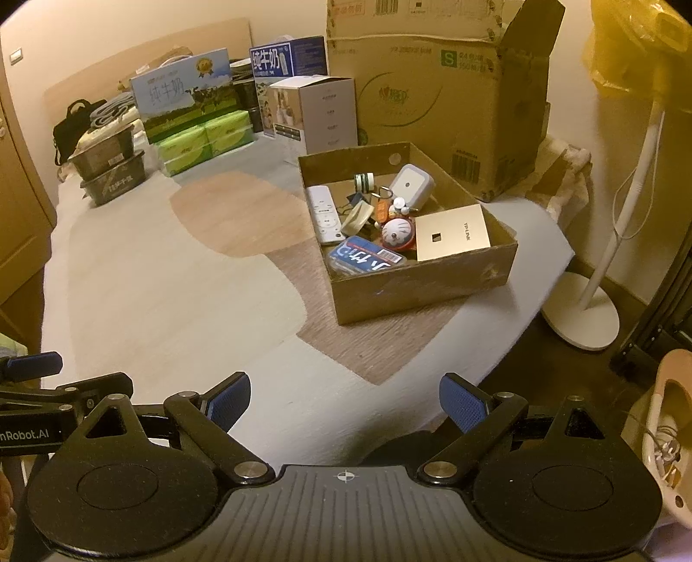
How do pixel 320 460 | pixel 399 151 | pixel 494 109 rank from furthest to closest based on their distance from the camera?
pixel 399 151
pixel 494 109
pixel 320 460

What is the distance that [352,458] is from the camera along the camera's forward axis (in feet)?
0.852

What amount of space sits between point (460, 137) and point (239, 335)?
0.447 m

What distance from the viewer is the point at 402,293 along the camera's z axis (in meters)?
0.329

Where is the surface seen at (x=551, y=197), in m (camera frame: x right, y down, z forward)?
(0.389, -0.192, 0.500)

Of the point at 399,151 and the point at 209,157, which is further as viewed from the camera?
the point at 209,157

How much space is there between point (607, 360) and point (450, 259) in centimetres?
89.1

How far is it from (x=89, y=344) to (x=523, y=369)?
980 mm

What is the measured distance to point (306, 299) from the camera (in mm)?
376

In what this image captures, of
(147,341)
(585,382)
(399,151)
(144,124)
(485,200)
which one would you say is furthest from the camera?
(585,382)

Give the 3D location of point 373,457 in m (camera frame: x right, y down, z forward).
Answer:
(0.024, 0.138, 0.259)

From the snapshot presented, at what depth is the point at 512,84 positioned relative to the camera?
374mm

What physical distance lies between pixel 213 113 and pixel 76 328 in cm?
66.6

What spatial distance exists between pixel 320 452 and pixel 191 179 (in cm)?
68.3

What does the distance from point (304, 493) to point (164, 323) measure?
15.15 inches

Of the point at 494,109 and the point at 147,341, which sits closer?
the point at 147,341

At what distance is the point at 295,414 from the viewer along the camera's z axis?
276mm

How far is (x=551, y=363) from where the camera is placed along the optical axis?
79.4 centimetres

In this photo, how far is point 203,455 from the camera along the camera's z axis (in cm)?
6.3

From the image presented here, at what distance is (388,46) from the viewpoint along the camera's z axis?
43.8cm

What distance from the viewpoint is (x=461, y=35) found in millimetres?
336

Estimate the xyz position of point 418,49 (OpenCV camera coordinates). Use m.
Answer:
(0.118, -0.409, 0.404)

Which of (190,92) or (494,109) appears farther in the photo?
(190,92)
